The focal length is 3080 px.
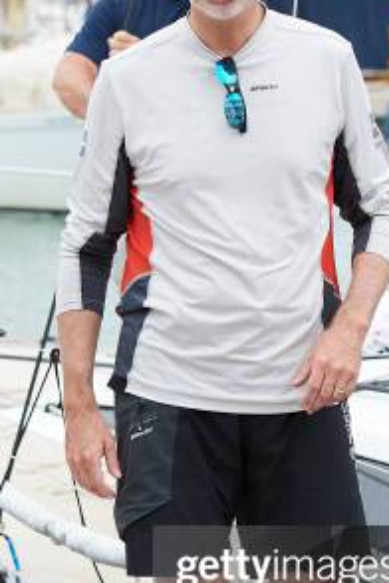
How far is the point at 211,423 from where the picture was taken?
189 inches

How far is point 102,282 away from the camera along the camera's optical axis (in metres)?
5.08

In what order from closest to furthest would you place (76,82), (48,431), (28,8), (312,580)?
(312,580) < (76,82) < (48,431) < (28,8)

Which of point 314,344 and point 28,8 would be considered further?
point 28,8

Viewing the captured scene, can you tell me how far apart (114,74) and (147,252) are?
0.95 feet

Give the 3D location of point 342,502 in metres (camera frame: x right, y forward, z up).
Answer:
(0.24, 4.89, -0.34)

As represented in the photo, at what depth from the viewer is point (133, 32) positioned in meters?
6.42

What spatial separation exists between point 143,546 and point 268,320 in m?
0.41

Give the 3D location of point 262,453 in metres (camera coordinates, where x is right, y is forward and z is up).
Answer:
(0.11, 4.84, -0.25)

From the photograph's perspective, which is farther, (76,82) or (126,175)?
(76,82)

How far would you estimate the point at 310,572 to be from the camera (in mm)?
4805

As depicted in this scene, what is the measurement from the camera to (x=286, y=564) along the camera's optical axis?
4.82 m

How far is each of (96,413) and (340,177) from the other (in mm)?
557

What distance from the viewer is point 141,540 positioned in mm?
4854

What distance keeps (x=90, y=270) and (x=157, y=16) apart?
1.43m

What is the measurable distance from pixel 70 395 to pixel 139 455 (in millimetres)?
158

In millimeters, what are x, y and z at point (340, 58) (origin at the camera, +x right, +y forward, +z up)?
(233, 4929, 372)

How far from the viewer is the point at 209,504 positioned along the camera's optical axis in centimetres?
483

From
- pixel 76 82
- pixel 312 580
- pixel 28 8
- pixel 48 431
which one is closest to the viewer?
pixel 312 580

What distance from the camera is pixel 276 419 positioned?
4818 mm

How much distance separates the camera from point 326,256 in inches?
197

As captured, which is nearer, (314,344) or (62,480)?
(314,344)

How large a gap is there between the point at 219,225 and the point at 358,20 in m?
24.9
